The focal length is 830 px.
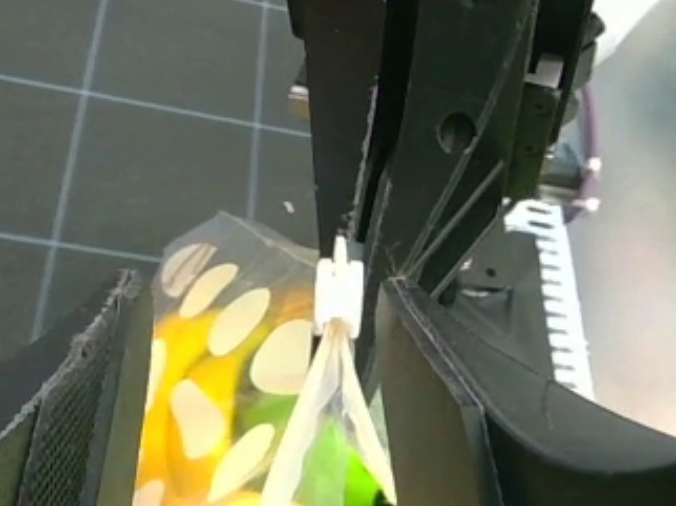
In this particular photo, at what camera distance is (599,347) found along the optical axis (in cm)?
52.5

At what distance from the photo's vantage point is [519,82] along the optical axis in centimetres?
19.3

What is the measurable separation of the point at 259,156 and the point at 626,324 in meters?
0.26

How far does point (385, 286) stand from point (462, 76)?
5.8 centimetres

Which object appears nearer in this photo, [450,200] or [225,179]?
[450,200]

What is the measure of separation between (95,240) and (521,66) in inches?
12.60

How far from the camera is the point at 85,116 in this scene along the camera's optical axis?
0.48 meters

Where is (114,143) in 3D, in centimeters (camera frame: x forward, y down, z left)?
(48.2, -6.5, 13.4)

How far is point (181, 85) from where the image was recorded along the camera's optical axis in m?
0.52

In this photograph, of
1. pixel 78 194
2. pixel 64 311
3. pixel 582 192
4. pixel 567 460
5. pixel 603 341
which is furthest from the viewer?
pixel 582 192

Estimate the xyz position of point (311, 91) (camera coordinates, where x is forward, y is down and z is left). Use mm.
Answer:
(187, -37, 6)

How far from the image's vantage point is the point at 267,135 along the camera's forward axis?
519 mm

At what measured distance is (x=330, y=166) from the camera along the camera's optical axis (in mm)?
194

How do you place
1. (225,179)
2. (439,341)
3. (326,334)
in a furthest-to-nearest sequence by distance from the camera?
1. (225,179)
2. (326,334)
3. (439,341)

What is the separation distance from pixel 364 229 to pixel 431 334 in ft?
0.29

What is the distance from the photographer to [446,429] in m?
0.09

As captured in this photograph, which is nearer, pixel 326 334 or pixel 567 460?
pixel 567 460

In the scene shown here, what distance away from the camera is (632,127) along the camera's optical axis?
0.62 m

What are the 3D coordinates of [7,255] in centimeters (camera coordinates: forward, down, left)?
(43.2, 0.1, 17.7)

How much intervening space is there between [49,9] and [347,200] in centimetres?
39.2

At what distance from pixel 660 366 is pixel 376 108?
41.0 centimetres

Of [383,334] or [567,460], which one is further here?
[383,334]

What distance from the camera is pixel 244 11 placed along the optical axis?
0.56 metres
